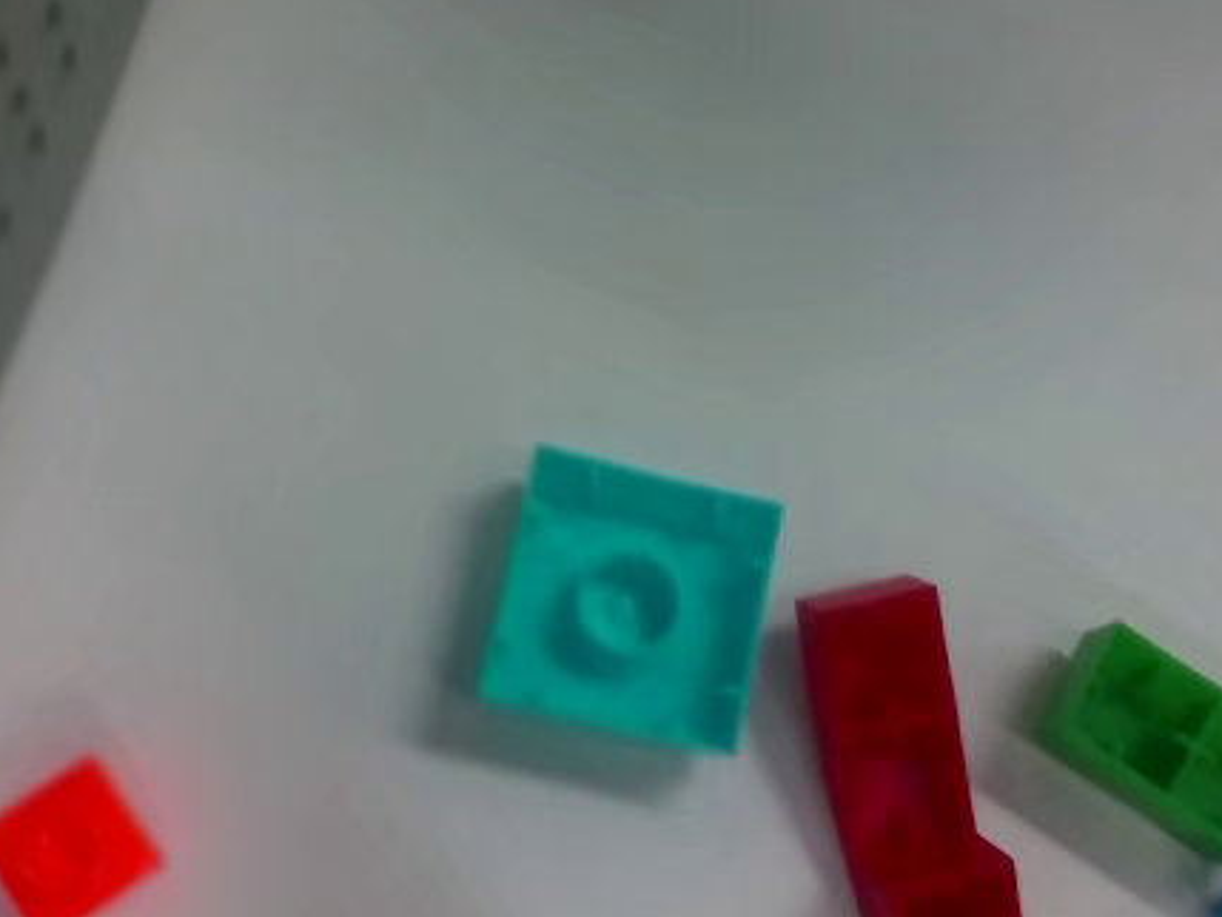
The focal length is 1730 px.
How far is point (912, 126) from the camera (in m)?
0.234
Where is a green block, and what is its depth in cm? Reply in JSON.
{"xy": [1209, 767], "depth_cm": 21.1}
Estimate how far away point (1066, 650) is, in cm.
22.1
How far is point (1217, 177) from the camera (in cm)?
23.7
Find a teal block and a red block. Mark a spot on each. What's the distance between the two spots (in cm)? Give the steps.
Teal block: pixel (630, 608), depth: about 21.1 cm
Red block: pixel (69, 850), depth: about 19.6 cm
Difference in the image plane: about 6.9 cm
Depth difference = 21.1 - 19.6 = 1.5 cm
Straight-line distance = sqrt(difference in the image plane^2 + depth difference^2) = sqrt(6.9^2 + 1.5^2) = 7.1 cm
